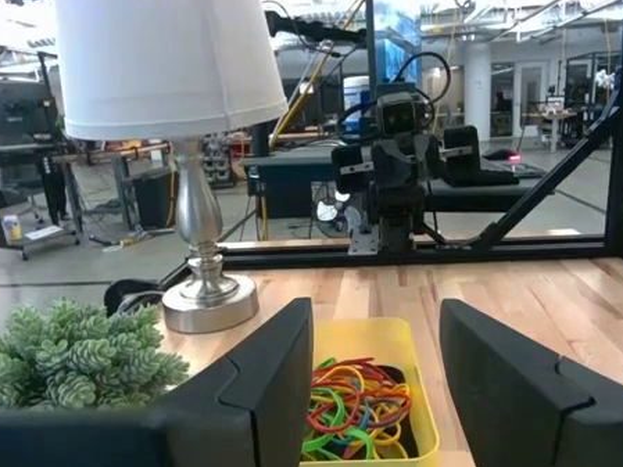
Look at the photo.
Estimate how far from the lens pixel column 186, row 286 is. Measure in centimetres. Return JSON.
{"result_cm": 54.5}
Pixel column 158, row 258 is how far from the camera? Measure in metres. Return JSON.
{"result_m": 2.807}
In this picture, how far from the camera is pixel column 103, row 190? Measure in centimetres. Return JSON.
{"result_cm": 387.0}
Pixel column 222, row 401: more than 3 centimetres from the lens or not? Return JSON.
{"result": true}
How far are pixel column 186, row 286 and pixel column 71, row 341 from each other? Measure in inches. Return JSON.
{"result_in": 10.7}
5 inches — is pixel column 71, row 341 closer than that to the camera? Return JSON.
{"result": false}
